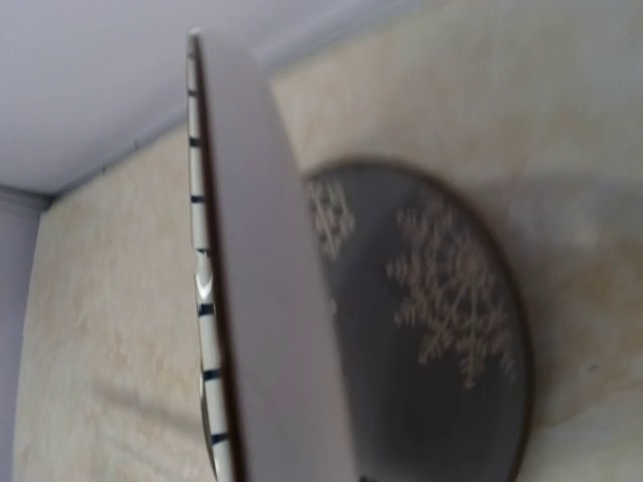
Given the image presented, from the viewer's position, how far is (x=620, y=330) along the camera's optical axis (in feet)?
0.55

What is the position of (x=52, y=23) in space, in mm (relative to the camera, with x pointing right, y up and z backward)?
(-214, 177, -370)

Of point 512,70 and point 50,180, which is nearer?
point 512,70

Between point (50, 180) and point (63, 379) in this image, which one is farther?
point (50, 180)

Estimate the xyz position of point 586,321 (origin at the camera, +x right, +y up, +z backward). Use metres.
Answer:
(0.100, -0.030, -0.176)

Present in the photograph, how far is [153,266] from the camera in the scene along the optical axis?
17.69 inches

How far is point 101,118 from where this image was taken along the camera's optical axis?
54.9 centimetres

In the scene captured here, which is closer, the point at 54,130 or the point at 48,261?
the point at 54,130

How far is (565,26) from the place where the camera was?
20.7 centimetres

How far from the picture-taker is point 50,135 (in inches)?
23.34

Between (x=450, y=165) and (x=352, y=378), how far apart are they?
0.370 ft

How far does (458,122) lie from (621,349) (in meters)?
0.13

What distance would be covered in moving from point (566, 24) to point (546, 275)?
4.48 inches

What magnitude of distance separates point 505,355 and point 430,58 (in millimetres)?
162

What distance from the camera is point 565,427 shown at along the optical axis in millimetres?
172

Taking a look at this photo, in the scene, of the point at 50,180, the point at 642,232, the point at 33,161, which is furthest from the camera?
the point at 50,180

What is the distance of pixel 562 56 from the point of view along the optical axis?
20.5cm

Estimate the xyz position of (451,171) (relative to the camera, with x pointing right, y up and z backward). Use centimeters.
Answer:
(6.4, 3.3, -23.7)

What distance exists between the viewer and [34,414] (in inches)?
26.64

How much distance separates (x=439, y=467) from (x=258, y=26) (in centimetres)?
32.9

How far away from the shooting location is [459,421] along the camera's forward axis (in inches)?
7.58

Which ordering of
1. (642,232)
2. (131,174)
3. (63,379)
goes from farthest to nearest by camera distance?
(63,379) → (131,174) → (642,232)

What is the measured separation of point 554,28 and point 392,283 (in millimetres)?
139
